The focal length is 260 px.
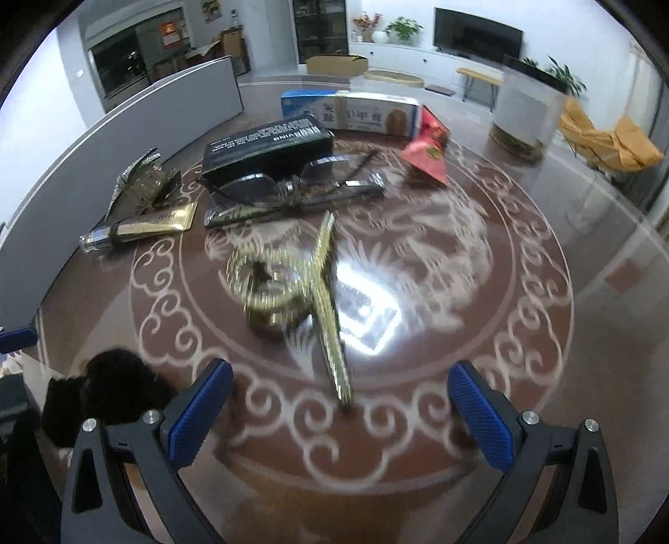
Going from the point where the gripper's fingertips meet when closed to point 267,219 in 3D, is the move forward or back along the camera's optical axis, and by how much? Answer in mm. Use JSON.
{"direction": "forward", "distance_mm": 45}

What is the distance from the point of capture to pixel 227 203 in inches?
6.79

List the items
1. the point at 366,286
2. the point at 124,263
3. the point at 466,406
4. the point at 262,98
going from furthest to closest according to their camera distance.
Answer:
the point at 262,98
the point at 124,263
the point at 366,286
the point at 466,406

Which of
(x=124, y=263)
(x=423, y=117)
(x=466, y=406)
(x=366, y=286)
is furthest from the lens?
(x=423, y=117)

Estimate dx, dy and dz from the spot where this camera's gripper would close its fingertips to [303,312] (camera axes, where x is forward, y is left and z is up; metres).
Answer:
(0.006, 0.020, 0.023)

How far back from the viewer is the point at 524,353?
11.4cm

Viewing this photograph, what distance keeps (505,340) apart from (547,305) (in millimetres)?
48

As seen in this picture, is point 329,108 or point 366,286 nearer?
point 366,286

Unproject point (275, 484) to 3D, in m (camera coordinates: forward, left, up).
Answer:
(0.090, 0.029, -0.090)

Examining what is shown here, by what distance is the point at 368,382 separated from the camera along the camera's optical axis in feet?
0.377

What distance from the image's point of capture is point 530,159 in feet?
0.717

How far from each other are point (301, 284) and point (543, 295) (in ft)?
0.506

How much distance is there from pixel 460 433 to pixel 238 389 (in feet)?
0.361

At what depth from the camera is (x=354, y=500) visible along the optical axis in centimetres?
8.5

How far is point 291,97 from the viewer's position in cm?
21.3

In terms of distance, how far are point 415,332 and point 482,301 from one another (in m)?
0.047

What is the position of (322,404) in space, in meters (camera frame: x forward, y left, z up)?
(0.111, 0.007, -0.054)

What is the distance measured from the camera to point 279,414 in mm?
108

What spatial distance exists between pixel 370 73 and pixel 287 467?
2968mm

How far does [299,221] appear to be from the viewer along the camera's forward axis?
0.171m

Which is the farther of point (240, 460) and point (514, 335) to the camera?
point (514, 335)

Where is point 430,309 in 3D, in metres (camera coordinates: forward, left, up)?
(0.132, -0.050, -0.012)

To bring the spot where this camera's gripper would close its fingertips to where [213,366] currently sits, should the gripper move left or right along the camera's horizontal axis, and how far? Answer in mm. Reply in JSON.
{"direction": "left", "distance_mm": 56}

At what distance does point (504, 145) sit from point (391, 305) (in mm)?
268

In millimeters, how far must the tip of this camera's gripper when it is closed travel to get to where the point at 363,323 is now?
22

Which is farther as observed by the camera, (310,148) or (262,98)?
(262,98)

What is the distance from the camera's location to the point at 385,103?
0.203 m
